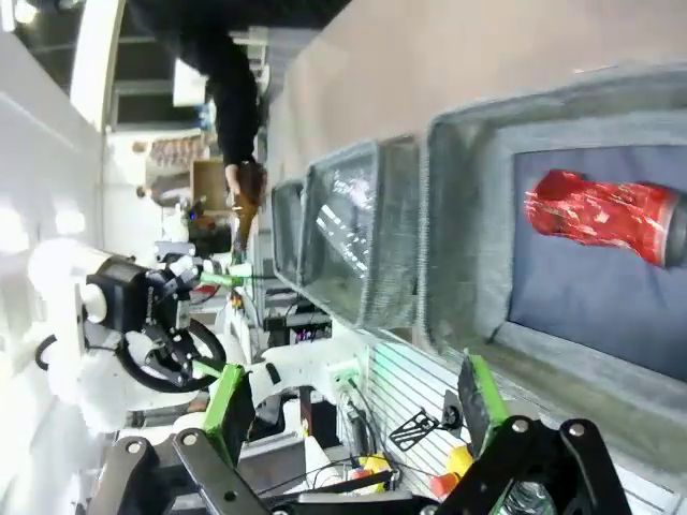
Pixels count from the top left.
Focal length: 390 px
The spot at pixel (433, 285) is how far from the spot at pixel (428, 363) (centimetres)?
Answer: about 42.3 cm
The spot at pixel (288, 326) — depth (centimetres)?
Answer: about 249.6 cm
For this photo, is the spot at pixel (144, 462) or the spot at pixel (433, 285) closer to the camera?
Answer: the spot at pixel (144, 462)
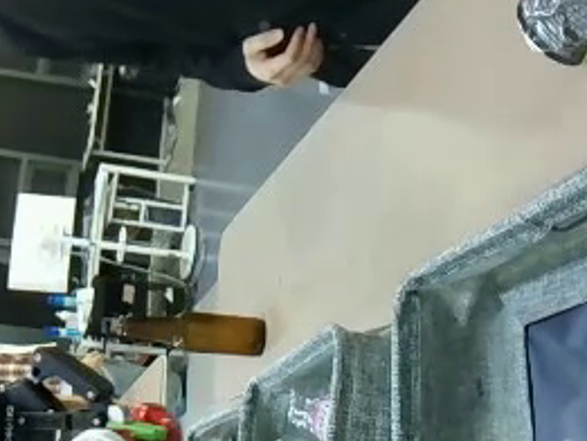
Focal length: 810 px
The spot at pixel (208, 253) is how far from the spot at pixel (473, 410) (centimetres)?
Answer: about 421.1 cm
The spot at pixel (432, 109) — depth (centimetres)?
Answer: about 70.5 cm
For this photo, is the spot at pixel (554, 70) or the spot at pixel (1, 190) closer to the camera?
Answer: the spot at pixel (554, 70)
